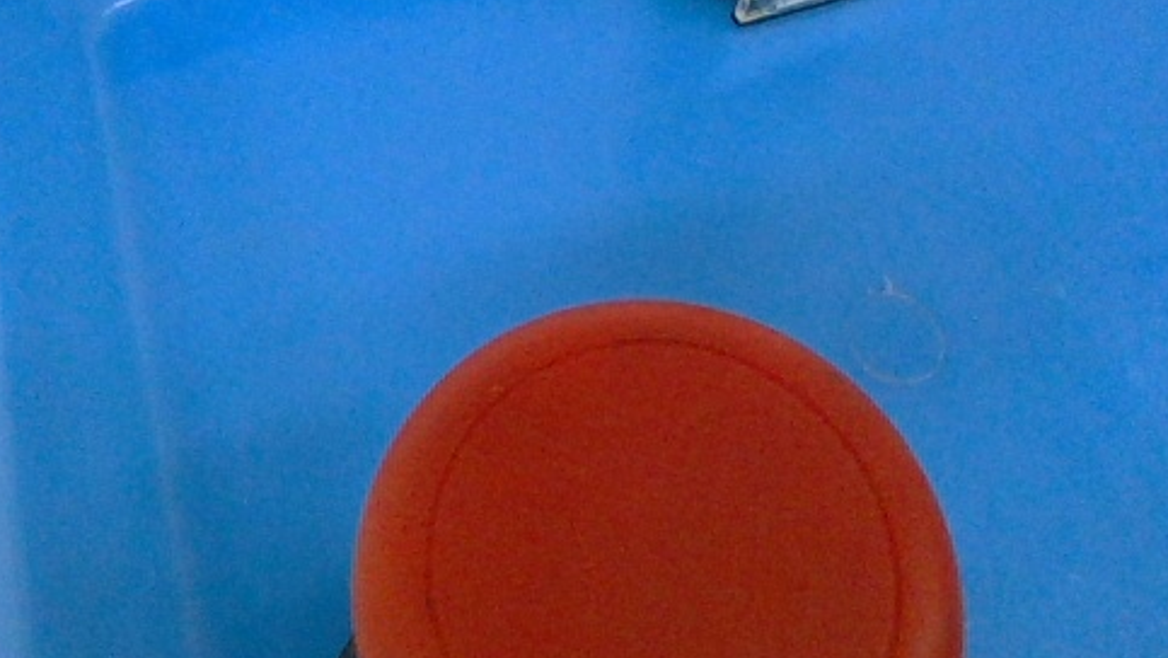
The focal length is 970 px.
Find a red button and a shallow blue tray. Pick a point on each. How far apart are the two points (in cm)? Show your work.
Red button: pixel (656, 584), depth ≈ 5.9 cm
Shallow blue tray: pixel (301, 71), depth ≈ 17.3 cm
Difference in the image plane ≈ 7.5 cm
Depth difference = 17.3 − 5.9 = 11.4 cm
Distance = √(difference in the image plane² + depth difference²) = √(7.5² + 11.4²) = 13.6 cm
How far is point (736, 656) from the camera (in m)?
0.058
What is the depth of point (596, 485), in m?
0.062
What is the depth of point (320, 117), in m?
0.169
